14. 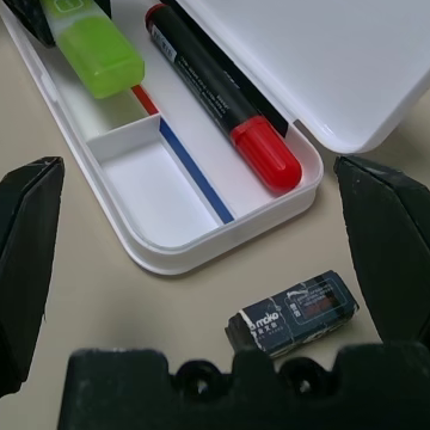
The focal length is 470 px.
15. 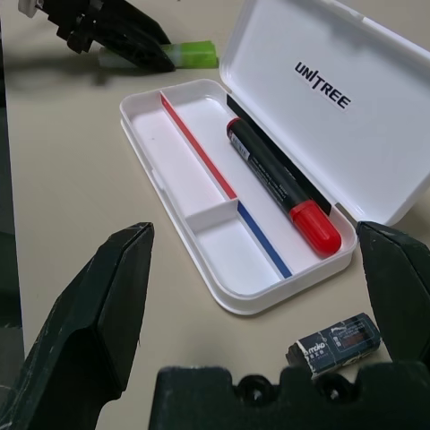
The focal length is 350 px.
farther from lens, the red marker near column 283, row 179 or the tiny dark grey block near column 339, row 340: The red marker.
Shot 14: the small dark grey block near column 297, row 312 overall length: 1.7 inches.
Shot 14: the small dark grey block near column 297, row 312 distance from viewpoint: 6.0 inches.
